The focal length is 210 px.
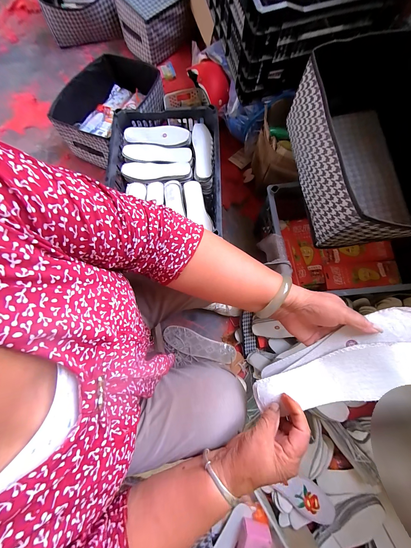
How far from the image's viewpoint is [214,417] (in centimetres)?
30.6

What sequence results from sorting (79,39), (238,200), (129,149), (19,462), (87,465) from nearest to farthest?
(19,462)
(87,465)
(129,149)
(238,200)
(79,39)

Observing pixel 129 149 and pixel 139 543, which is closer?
pixel 139 543

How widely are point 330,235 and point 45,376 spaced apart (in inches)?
22.47

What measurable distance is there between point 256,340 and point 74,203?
0.698 meters

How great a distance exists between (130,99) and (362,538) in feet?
6.105

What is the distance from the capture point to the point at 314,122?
0.484 m

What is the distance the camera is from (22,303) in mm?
161

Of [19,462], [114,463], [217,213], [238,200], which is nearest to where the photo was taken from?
[19,462]

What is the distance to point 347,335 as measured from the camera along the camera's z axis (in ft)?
0.971

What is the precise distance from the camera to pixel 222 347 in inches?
29.96

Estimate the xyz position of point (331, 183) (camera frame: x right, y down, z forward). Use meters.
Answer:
(0.272, -0.196, 0.458)

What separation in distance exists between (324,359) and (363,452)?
0.603 metres

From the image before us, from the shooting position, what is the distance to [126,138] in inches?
29.48

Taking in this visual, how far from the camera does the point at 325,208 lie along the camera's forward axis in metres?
0.492

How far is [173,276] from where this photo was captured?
0.288 meters

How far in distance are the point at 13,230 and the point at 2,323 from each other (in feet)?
0.219

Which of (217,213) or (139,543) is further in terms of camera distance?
(217,213)

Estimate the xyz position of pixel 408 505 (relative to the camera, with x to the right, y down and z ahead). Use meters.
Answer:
(0.565, 0.645, 0.592)

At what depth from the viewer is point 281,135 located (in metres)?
0.738

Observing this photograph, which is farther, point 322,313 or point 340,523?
point 340,523

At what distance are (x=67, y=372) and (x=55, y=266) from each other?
96 mm

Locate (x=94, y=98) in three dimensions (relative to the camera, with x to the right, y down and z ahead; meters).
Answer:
(-0.528, -0.833, 1.008)
